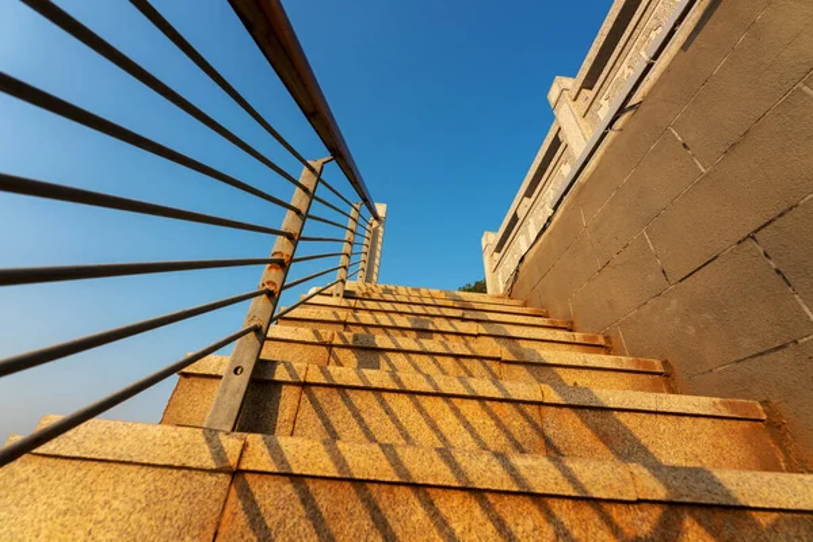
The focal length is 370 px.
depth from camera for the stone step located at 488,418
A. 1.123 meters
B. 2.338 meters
A
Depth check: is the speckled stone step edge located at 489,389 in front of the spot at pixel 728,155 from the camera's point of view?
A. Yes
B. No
A
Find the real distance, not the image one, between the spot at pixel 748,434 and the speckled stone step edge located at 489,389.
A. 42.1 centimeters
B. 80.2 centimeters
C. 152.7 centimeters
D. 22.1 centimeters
B
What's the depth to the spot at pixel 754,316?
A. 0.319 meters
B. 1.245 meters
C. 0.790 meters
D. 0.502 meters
B
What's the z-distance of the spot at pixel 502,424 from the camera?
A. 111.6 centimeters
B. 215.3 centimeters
A
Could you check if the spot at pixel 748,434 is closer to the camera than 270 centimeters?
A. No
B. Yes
B
